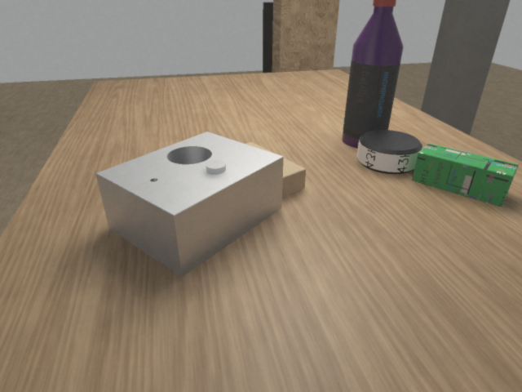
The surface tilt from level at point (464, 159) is 1 degree.
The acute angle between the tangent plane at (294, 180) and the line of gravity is 0 degrees.
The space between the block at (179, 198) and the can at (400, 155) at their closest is 0.160 m.
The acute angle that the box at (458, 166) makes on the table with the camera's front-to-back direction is 52 degrees.
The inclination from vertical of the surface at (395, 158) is 1 degree.
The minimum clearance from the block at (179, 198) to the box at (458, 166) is 0.187 m.
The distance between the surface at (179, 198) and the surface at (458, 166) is 0.333 m.
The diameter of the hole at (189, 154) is 0.048 m.
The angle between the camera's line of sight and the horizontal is 30 degrees.
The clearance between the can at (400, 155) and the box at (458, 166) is 0.006 m.
